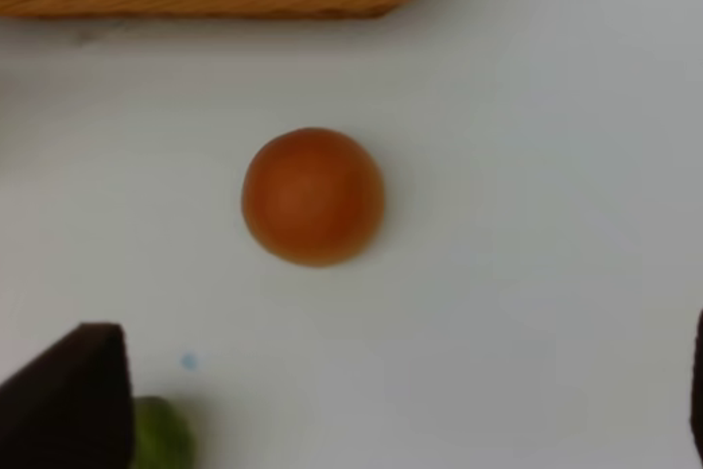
How big is the sideways gap from the hand to the green fruit at pixel x=162, y=434, and which way? Roughly is fine. Reply in plain English. Answer: Estimate: 10 cm to the left.
Does the TCP fall short of the green fruit at pixel x=162, y=434 after 31 cm along its heading? Yes or no? Answer: no
fingertips to the peach at pixel x=313, y=197 under 40 cm? Yes or no? Answer: yes
on the wrist cam picture how far up or down is the green fruit at pixel x=162, y=434 from where the fingers aim
Roughly is fine. Reply in plain English. Answer: That's 17 cm down, gripper frame.
